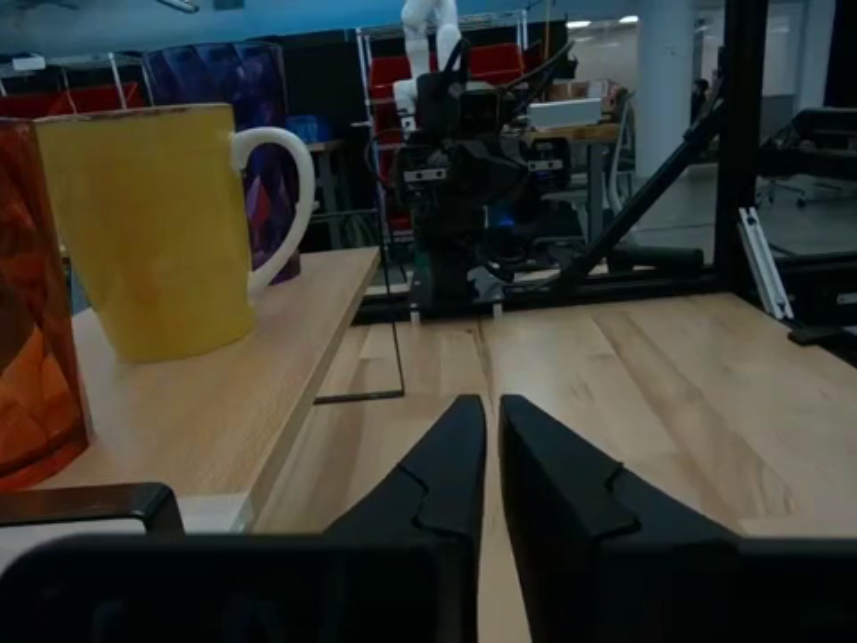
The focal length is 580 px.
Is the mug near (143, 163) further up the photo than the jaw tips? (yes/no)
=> Yes.
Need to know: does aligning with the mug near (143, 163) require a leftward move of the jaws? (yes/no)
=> Yes
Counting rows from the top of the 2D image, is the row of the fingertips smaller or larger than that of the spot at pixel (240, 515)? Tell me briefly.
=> The row number is smaller for the fingertips.
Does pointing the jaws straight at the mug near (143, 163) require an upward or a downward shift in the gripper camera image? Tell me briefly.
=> Up, in the image.
